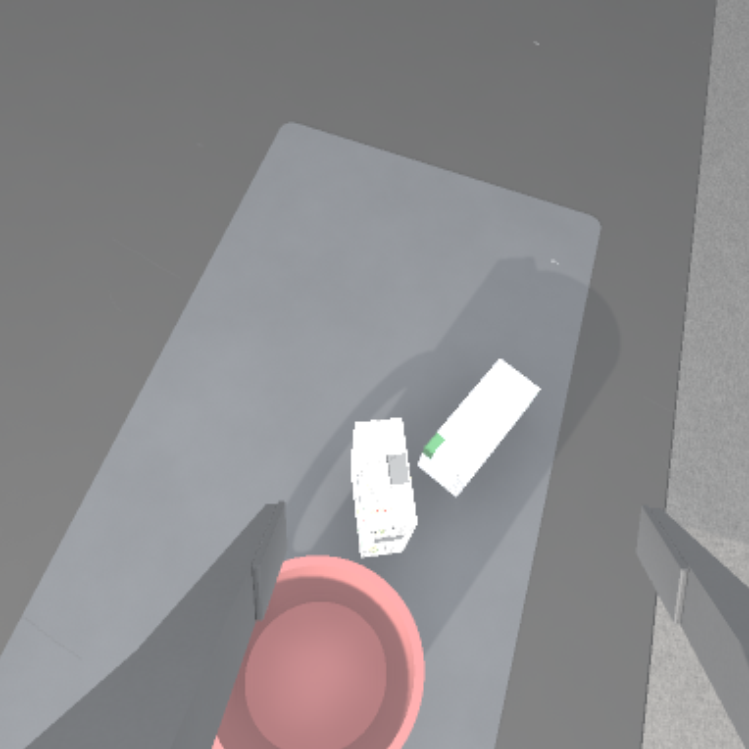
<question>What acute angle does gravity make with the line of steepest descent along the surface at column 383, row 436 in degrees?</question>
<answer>90</answer>
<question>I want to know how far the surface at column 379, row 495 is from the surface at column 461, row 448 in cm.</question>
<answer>7</answer>
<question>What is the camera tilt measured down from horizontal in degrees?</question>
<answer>66</answer>
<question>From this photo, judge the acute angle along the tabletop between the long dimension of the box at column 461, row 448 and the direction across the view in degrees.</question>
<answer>50</answer>
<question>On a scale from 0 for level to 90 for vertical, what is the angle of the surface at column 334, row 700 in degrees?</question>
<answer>0</answer>
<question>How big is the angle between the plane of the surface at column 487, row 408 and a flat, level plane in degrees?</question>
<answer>0</answer>
